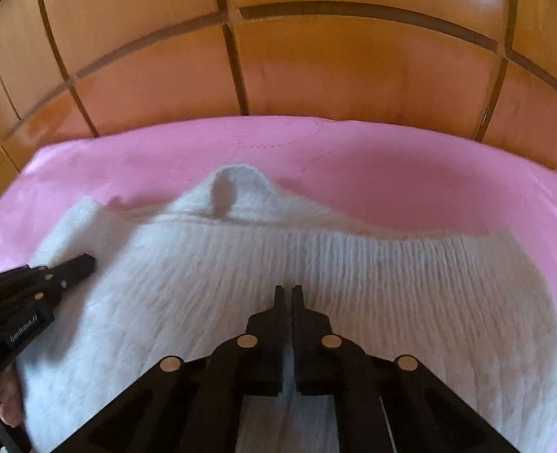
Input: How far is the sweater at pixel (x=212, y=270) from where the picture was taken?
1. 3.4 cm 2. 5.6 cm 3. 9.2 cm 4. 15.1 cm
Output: 4. 15.1 cm
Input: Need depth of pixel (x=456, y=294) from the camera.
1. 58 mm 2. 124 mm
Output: 2. 124 mm
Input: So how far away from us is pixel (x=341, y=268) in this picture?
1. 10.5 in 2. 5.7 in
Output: 2. 5.7 in
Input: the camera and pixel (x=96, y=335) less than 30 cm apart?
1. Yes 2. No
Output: 1. Yes
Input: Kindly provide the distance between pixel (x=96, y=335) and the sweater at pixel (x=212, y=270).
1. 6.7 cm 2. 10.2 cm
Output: 2. 10.2 cm
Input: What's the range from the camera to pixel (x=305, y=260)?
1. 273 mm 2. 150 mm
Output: 2. 150 mm
